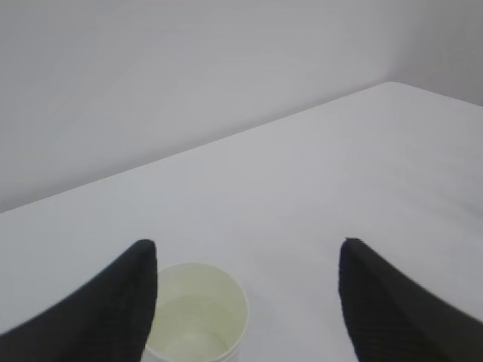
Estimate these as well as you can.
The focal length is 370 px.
Relative to the claw's center line in the wrist camera, how far up or down is the cup located at x=198, y=315 (inches)?
Down: 5.2 inches.
Give the along-axis distance from the fingertip plane to the cup located at x=198, y=315. Report lengths in inches.
4.8 inches.
State the lateral offset of the cup located at x=198, y=315 with respect to the gripper tips. Report lengths in inches.
Left: 1.4 inches.
